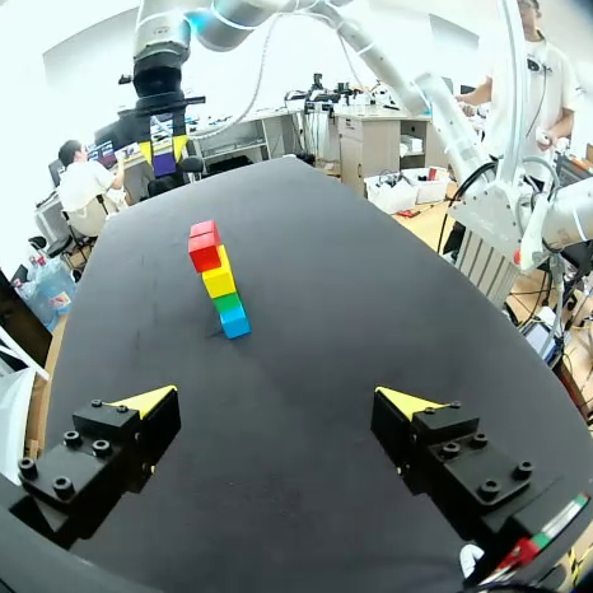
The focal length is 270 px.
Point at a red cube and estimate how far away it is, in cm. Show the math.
Pixel: (204, 246)
Endpoints: (203, 234), (205, 270)
Size in pixels = sqrt((205 - 203)^2 + (270 - 234)^2) = 36 px
Real size: about 4.1 cm
Distance = focal length * real size / size in pixels = 270 * 4.1 / 36 = 30.8 cm
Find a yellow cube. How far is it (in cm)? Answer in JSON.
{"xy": [218, 280], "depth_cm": 29.4}
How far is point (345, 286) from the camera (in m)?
0.374
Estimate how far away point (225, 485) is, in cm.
21.0
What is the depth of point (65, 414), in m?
0.269
